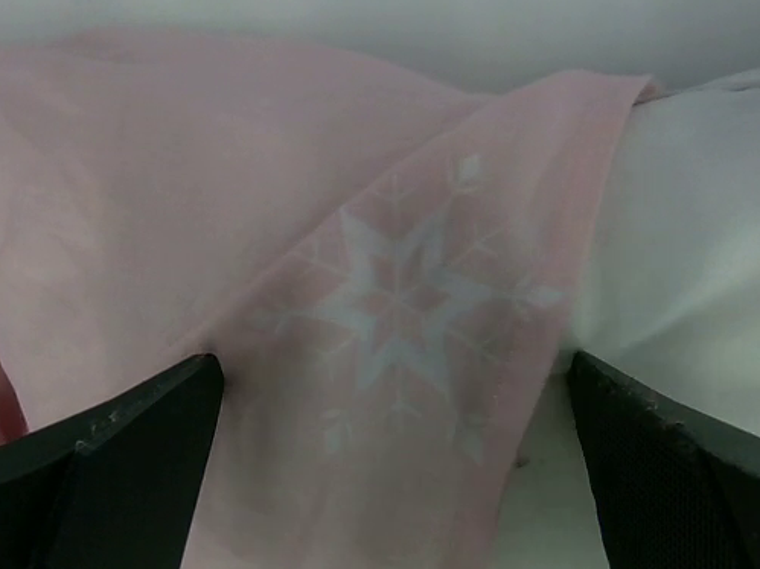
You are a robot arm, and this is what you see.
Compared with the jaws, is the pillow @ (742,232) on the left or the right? right
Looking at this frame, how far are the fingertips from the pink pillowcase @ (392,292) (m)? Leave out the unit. 0.019
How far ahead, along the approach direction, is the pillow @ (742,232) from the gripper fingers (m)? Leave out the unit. 0.015
